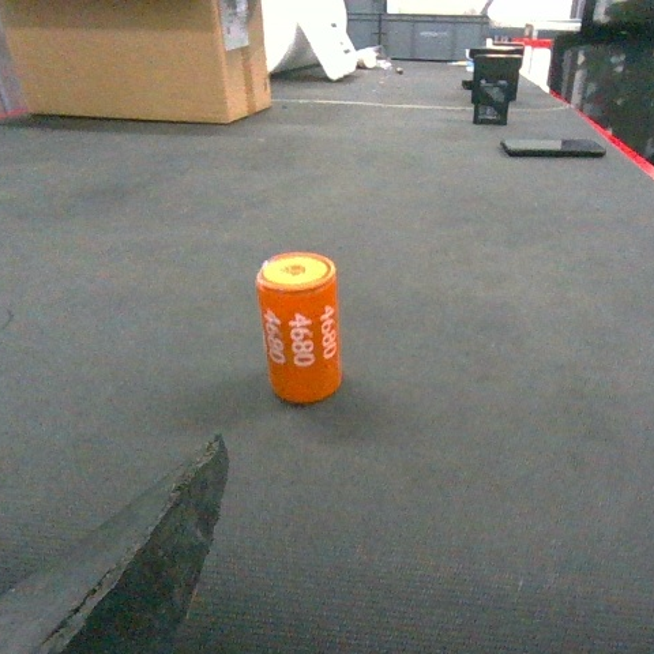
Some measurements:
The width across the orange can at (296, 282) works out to 4 centimetres.
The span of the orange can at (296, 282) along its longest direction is 9 centimetres.
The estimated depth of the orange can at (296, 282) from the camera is 30 centimetres.
